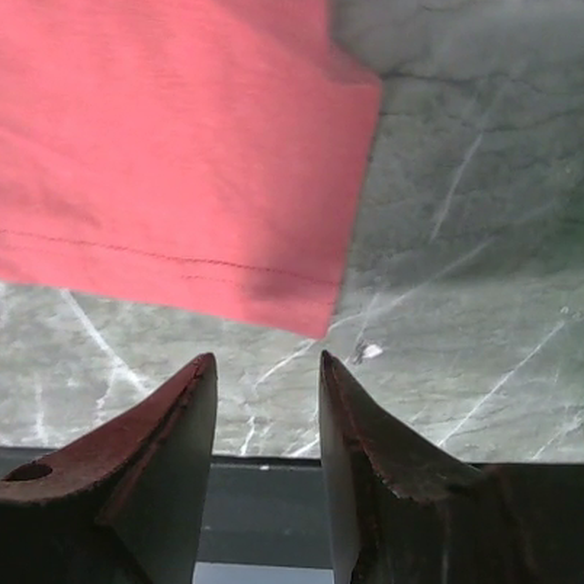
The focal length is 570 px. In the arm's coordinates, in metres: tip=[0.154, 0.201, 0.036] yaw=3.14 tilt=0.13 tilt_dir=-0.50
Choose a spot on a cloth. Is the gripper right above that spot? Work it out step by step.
Cloth: at (131, 125)
Where the gripper would land: (279, 295)
Error right in the picture ≈ -0.033 m
Error up in the picture ≈ 0.053 m
Picture right, in the arm's axes = (cos(yaw), sin(yaw)) = (cos(3.14), sin(3.14)) = (-1.000, 0.002)
Picture up, in the arm's axes = (-sin(yaw), cos(yaw)) = (-0.002, -1.000)
Move = error right × picture right + error up × picture up = -0.033 × (-1.000, 0.002) + 0.053 × (-0.002, -1.000) = (0.033, -0.053) m
Goal = tip + move = (0.154, 0.201) + (0.033, -0.053) = (0.187, 0.148) m
Distance to move = √(0.033² + (-0.053)²) = 0.062 m
Lined up (within 0.02 m)? 0.062 ≥ 0.02, so no
